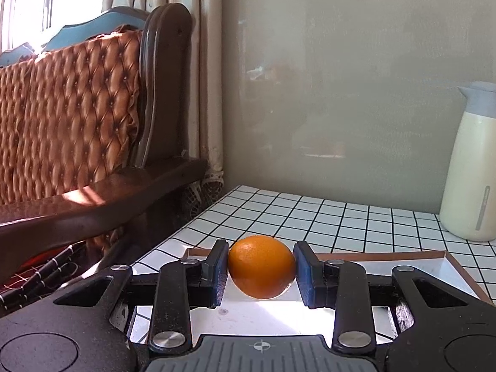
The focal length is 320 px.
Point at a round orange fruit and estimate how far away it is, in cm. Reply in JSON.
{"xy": [261, 271], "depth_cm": 12.8}
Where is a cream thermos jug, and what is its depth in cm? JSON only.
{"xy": [480, 168], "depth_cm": 42.8}
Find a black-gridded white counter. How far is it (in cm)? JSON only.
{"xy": [305, 214], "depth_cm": 57.4}
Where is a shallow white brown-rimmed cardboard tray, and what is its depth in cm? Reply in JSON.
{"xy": [458, 266], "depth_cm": 31.8}
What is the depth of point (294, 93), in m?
0.652
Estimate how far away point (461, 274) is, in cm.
30.8
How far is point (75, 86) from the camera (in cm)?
61.9
